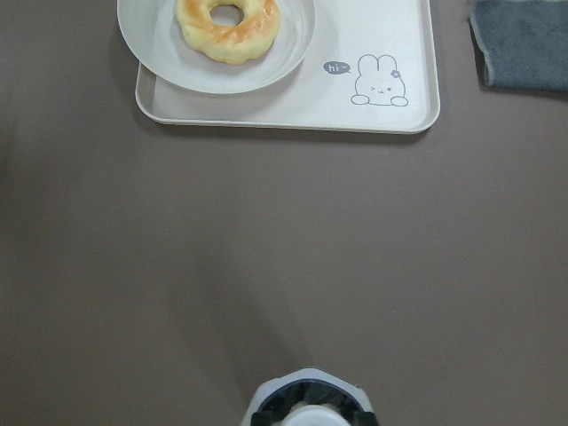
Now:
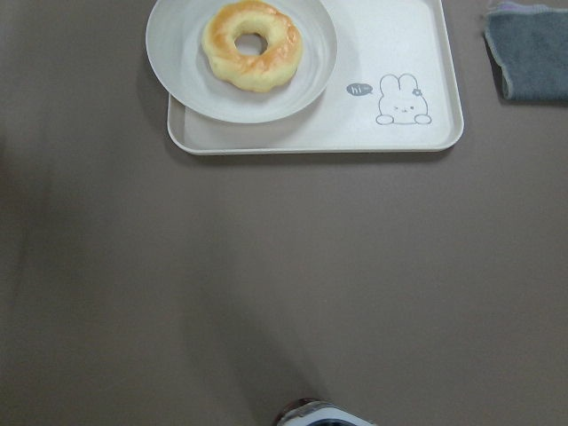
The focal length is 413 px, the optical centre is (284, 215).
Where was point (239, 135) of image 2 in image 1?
[209, 107]
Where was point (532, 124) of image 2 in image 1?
[511, 112]
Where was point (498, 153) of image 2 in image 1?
[474, 140]
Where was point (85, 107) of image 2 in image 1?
[54, 71]
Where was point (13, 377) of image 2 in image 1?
out of view
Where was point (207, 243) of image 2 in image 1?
[168, 214]
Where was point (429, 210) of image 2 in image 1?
[398, 193]
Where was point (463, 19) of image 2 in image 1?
[449, 3]
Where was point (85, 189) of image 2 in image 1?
[47, 153]
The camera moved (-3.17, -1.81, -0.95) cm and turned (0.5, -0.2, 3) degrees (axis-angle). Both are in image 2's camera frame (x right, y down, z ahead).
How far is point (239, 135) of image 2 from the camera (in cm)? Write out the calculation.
Match in image 1: (209, 107)
Lens distortion: small
Corrected for the turn = (209, 107) rotated by (-0.5, 0.2, -3) degrees = (205, 115)
Parallax in x = 205 − 239 = -34 px
Pixels from centre = 205 − 284 = -79 px
Depth = (focal length × move right − pixels from centre × move ahead) ÷ parallax = (413 × (-3.17) − (-79) × (-0.95)) ÷ (-34) = (-1309.21 − 75.05) ÷ (-34) = -1384.26 ÷ (-34) = 40.7 cm
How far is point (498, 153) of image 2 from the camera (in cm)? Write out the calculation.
Match in image 1: (474, 140)
Lens distortion: small
Corrected for the turn = (474, 140) rotated by (-0.5, 0.2, -3) degrees = (471, 134)
Parallax in x = 471 − 498 = -27 px
Pixels from centre = 471 − 284 = 187 px
Depth = (focal length × move right − pixels from centre × move ahead) ÷ parallax = (413 × (-3.17) − 187 × (-0.95)) ÷ (-27) = (-1309.21 − (-177.65)) ÷ (-27) = -1131.56 ÷ (-27) = 41.9 cm
